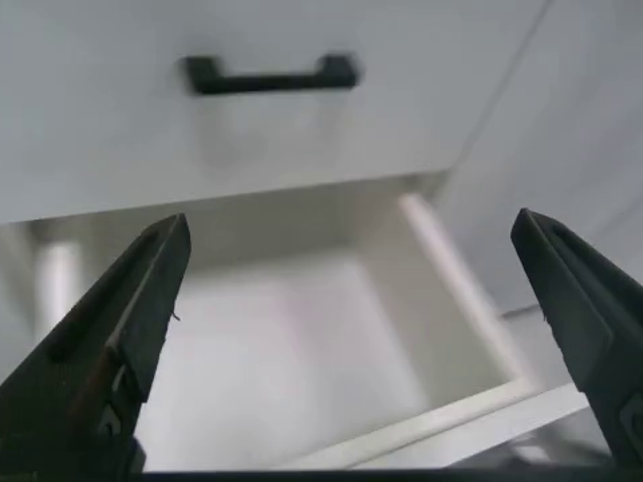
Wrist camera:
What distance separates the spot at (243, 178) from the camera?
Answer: 292 mm
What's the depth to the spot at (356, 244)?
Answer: 526 mm
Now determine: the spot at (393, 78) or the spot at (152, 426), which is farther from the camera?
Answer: the spot at (152, 426)
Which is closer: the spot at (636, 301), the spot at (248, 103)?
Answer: the spot at (636, 301)
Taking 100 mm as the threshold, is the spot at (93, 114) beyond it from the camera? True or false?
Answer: true
